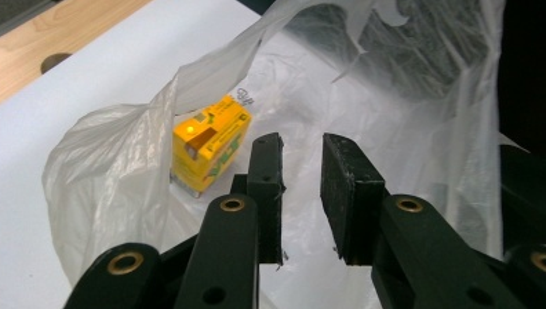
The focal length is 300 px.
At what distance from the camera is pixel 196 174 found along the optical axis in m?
0.281

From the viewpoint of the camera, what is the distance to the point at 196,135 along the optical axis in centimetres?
24.9

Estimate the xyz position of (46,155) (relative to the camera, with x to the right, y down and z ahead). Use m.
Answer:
(-0.239, 0.001, 0.312)

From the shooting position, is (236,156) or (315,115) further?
(315,115)

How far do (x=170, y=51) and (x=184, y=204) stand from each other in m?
0.217

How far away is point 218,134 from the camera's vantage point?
255 millimetres

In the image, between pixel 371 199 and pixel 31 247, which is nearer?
pixel 371 199

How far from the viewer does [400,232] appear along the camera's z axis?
0.064 meters

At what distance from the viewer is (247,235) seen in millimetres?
64

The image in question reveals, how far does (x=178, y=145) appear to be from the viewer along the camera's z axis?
10.19 inches

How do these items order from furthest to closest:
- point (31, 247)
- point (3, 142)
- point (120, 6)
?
point (120, 6) → point (3, 142) → point (31, 247)

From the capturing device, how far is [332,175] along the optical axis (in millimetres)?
95

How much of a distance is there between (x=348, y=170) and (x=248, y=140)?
30.3 cm

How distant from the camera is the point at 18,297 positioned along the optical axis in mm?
259

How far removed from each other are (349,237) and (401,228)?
0.78 inches

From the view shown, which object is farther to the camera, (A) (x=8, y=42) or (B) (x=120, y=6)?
(B) (x=120, y=6)

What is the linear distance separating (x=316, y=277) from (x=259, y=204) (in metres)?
0.288

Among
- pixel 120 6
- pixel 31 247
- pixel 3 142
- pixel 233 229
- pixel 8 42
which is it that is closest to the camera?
pixel 233 229

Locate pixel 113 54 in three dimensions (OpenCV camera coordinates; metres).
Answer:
(-0.206, -0.130, 0.385)

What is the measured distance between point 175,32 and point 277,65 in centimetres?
15.3

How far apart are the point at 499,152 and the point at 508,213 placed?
0.254ft

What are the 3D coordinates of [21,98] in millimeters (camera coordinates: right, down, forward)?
(-281, -62, 330)

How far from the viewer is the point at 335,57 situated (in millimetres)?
442
